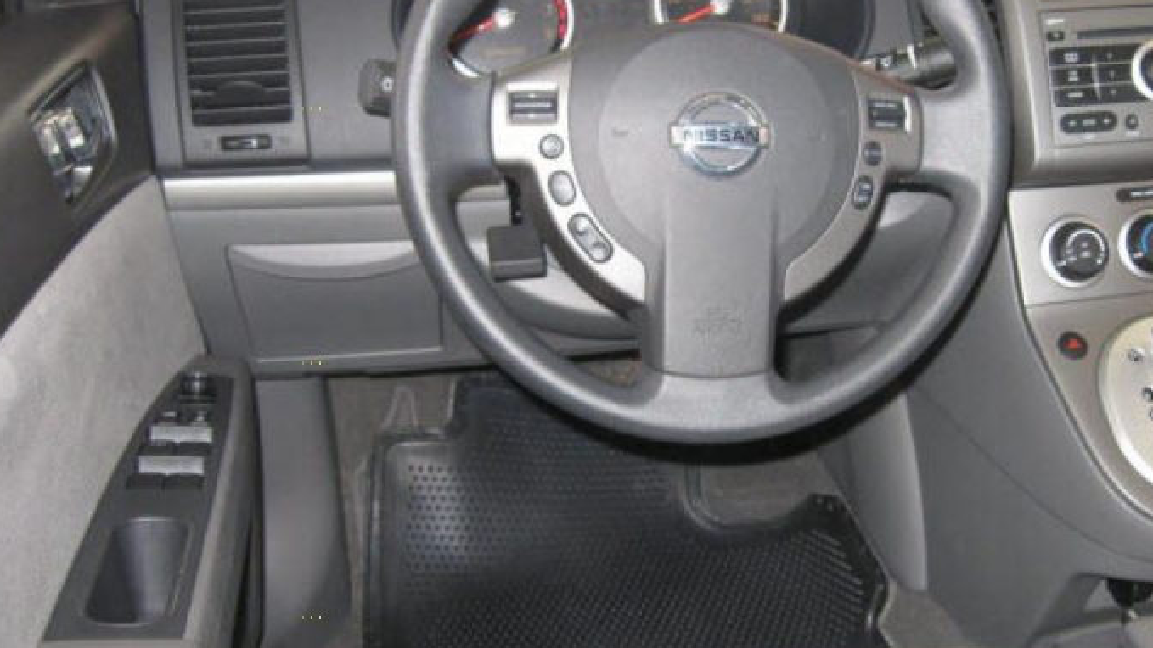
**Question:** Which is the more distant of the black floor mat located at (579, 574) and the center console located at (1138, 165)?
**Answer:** The black floor mat

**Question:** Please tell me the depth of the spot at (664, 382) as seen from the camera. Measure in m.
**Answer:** 1.26 m

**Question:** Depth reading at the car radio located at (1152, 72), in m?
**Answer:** 1.46 m

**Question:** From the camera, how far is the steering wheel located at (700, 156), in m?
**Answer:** 1.26 m

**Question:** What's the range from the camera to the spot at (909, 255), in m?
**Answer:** 1.58 m

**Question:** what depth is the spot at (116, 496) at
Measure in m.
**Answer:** 1.35 m

